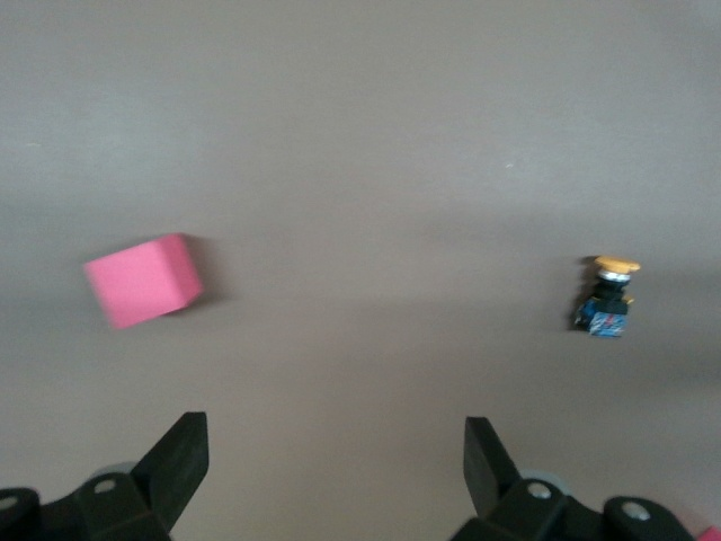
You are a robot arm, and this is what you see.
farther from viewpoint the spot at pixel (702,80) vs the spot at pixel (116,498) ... the spot at pixel (702,80)
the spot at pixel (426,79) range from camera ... 0.396 m
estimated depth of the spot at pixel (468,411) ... 0.470 m
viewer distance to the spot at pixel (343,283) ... 0.428 m
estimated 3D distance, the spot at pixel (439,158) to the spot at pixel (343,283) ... 0.151 m
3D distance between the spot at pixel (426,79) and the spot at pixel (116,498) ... 0.392 m
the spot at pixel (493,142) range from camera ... 0.414 m
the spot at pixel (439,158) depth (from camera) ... 0.412 m
